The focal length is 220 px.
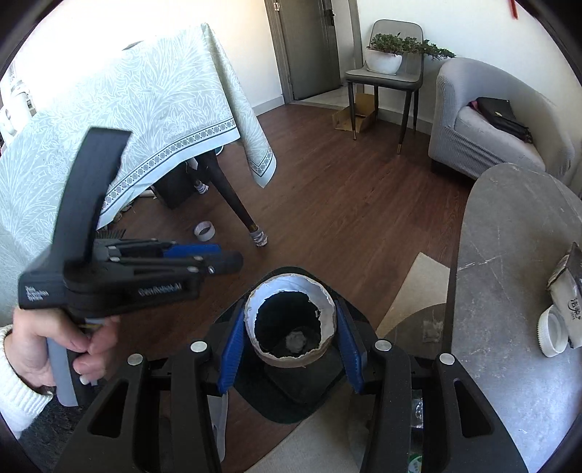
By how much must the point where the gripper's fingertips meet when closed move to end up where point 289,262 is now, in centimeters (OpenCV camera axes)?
(-0.5, 2.0, 60.8)

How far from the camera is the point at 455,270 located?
97 mm

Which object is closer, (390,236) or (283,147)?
(390,236)

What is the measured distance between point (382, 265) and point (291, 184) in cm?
55.9

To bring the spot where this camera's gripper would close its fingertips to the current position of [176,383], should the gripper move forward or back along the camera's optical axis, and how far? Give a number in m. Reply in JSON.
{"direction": "back", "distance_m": 0.077}

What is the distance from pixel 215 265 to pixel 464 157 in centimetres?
103.8

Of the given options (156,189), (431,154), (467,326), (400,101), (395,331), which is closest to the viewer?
(467,326)

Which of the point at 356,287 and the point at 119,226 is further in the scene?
the point at 119,226

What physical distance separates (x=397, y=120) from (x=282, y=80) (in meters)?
1.166

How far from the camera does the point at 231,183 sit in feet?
3.591

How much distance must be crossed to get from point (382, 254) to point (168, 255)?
26.19 inches

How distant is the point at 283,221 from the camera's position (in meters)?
0.862

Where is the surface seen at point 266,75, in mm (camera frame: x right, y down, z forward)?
(-222, -1538, 1591)

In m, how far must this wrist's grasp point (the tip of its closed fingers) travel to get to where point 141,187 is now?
0.390

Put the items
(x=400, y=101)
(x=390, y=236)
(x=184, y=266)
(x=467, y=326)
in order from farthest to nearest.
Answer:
1. (x=400, y=101)
2. (x=390, y=236)
3. (x=184, y=266)
4. (x=467, y=326)

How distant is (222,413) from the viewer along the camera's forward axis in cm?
44.3

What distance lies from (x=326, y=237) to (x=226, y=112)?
1.758 feet

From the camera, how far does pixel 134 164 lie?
0.319 metres

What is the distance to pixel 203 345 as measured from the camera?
2.81 inches

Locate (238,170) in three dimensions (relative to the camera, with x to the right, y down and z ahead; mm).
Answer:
(-291, -415, 1167)

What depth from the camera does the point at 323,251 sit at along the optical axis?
0.745 metres

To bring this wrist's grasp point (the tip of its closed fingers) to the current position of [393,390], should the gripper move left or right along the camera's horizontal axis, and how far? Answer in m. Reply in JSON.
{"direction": "right", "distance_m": 0.029}

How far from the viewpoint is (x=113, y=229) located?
106.7cm

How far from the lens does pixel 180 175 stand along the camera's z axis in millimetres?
970

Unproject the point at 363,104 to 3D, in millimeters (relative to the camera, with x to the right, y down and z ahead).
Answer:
(532, -1018, 1325)

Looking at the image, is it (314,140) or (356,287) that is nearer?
(356,287)

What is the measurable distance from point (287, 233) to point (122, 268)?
72.8 centimetres
